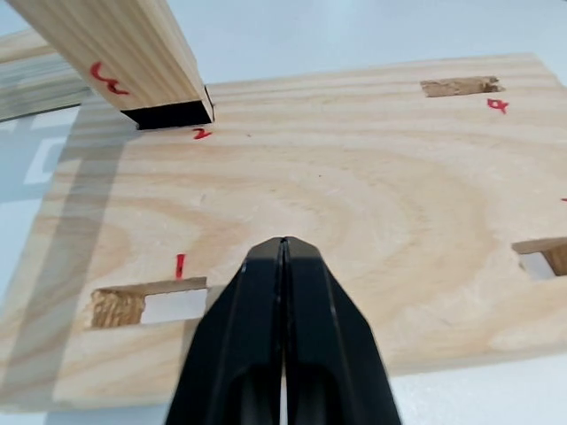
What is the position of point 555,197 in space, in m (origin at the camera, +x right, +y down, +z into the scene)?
(0.119, -0.014, 0.116)

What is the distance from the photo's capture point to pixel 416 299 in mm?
98

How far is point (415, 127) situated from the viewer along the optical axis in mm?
142

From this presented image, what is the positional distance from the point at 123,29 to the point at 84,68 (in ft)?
0.091

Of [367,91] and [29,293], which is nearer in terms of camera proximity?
[29,293]

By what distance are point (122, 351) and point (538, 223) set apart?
0.169m

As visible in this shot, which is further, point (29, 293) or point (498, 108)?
point (498, 108)

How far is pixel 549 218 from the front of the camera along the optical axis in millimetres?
111

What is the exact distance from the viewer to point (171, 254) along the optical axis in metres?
0.114

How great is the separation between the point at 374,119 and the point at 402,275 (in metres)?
0.089

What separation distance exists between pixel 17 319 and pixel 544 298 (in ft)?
0.650

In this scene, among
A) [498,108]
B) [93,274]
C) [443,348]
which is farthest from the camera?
[498,108]

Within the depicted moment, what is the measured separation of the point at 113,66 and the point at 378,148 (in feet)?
0.422

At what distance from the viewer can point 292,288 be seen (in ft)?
0.227

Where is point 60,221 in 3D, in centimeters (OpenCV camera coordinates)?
(-10.3, -0.3, 12.5)

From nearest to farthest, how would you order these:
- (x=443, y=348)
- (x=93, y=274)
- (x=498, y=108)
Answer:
(x=443, y=348) → (x=93, y=274) → (x=498, y=108)

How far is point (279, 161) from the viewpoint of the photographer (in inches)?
5.35

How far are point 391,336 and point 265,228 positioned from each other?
6.3 cm

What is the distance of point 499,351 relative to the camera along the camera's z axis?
0.291 feet

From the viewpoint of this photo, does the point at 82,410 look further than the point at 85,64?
No

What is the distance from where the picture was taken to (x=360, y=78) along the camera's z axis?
164 millimetres

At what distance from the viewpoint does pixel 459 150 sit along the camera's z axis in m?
0.133

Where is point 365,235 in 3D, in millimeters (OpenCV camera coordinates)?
(35, 3, 113)
